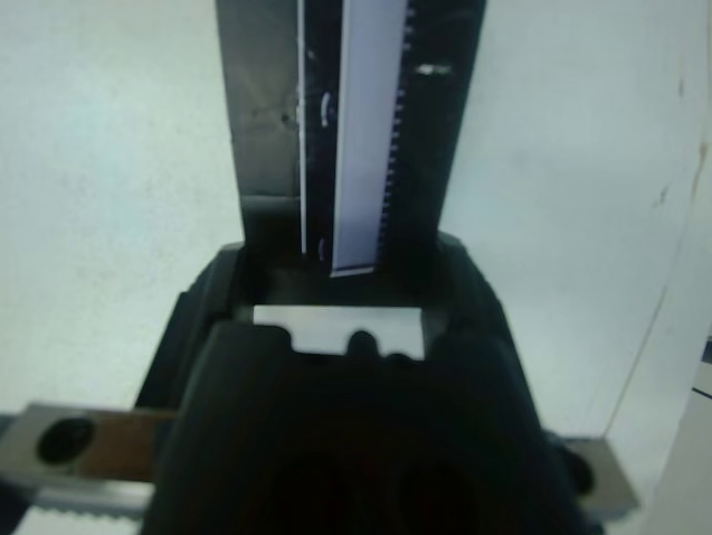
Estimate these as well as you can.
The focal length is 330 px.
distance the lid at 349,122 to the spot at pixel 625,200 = 0.149 m.
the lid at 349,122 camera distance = 0.079 m.
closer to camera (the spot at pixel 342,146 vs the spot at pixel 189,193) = The spot at pixel 342,146.
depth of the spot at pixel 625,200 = 0.158 m.
